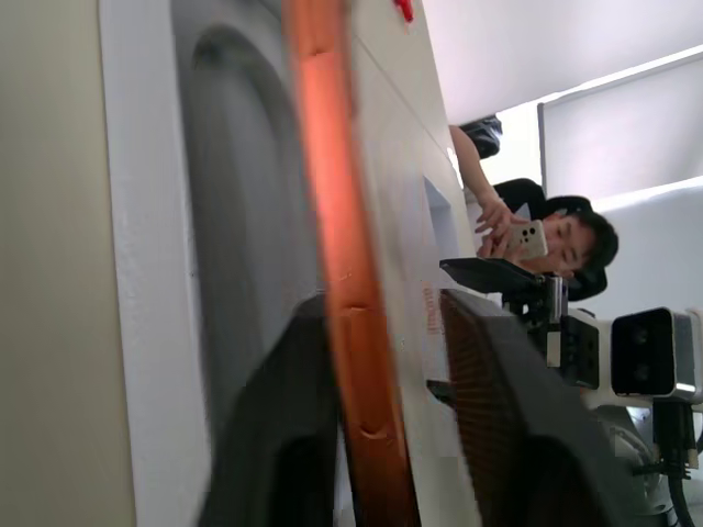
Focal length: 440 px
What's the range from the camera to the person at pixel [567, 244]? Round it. 1.06 m.
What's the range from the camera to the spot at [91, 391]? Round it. 0.09 m.
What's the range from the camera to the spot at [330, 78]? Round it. 0.07 m.
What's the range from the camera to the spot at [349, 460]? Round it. 0.07 m.
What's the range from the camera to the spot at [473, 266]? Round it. 0.24 m.
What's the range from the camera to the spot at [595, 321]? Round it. 0.24 m.
